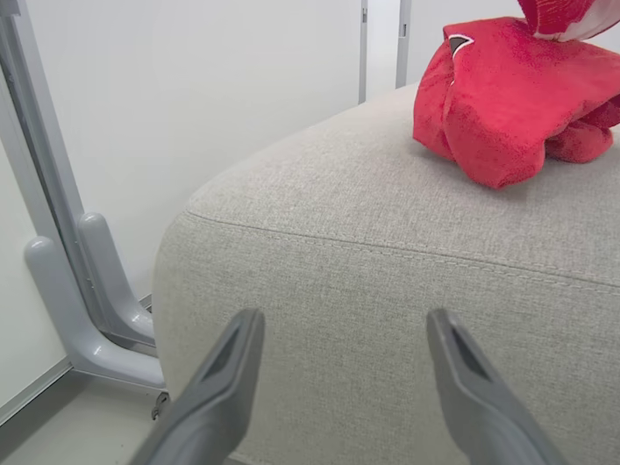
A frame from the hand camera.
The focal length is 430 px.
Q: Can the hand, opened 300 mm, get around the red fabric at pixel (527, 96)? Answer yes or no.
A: Yes
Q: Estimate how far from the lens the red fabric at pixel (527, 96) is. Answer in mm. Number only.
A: 267
